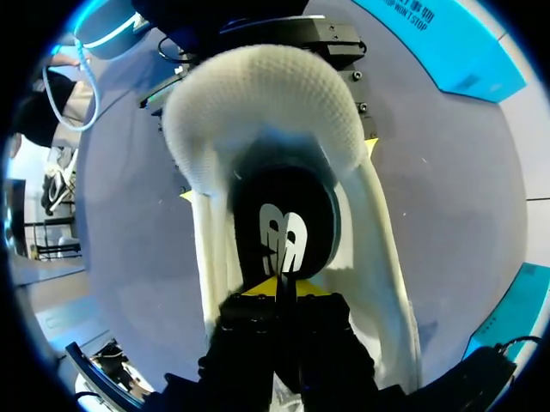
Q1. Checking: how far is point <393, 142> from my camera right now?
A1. 138 mm.

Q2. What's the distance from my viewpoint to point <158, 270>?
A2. 148 mm.

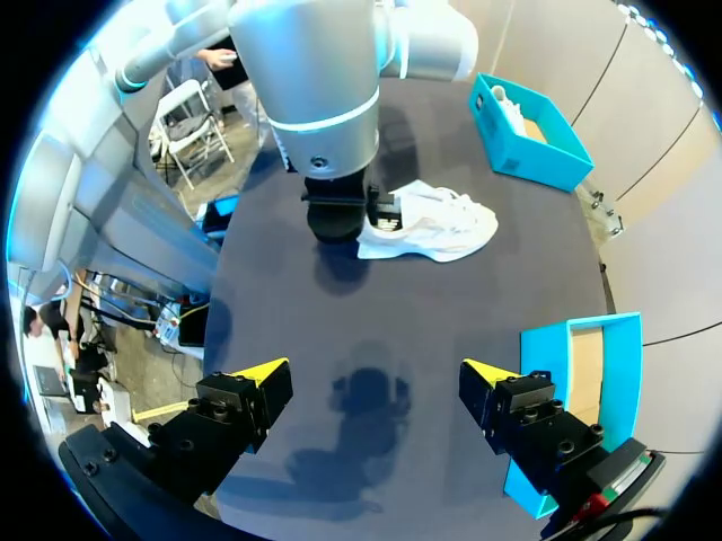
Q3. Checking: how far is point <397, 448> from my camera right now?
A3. 341 mm.

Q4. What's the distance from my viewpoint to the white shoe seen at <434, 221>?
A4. 354 mm.

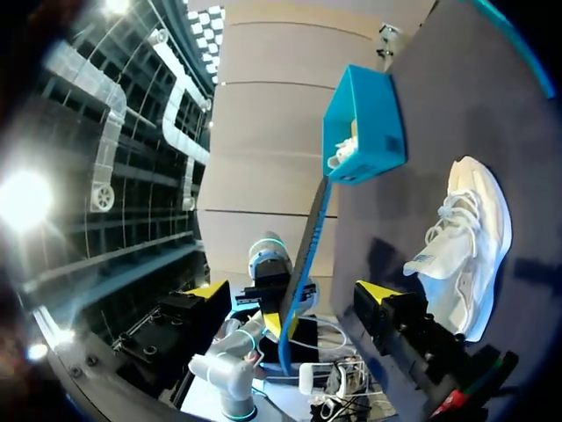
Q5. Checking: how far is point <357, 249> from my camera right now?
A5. 679 mm.

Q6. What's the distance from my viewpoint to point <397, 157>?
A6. 389 mm.

